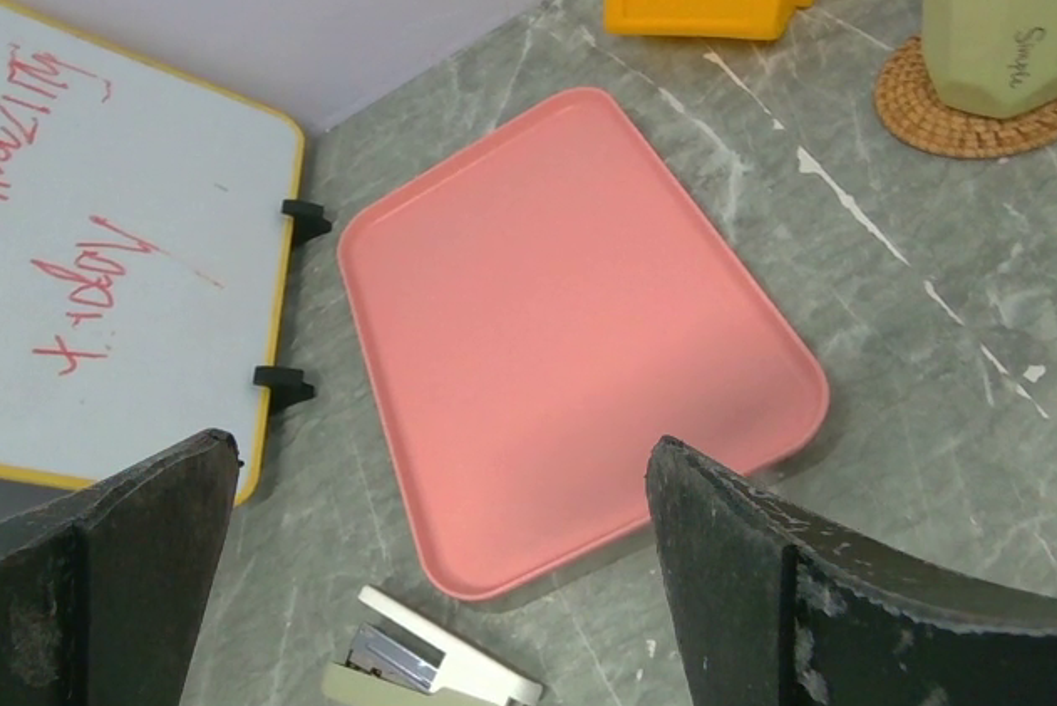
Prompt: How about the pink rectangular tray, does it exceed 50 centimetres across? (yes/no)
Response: No.

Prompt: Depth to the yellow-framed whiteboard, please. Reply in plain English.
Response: It's roughly 43.2 centimetres from the lens.

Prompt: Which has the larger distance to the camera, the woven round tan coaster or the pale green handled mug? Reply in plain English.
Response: The woven round tan coaster, it's more distant.

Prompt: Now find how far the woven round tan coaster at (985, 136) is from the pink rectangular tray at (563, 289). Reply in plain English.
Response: Best guess: 23.1 centimetres.

